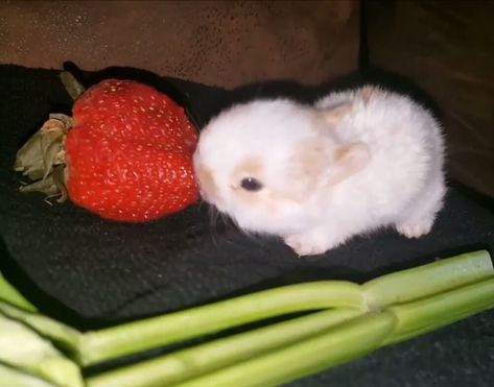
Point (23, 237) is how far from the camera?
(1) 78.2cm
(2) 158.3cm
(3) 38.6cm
(3)
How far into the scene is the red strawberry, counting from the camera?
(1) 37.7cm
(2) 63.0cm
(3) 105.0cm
(1)
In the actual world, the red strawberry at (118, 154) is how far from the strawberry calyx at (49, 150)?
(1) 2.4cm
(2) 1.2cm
(1)
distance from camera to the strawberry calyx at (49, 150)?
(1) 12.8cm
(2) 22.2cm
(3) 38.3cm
(3)
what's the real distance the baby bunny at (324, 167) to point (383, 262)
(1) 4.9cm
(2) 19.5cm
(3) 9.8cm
(1)
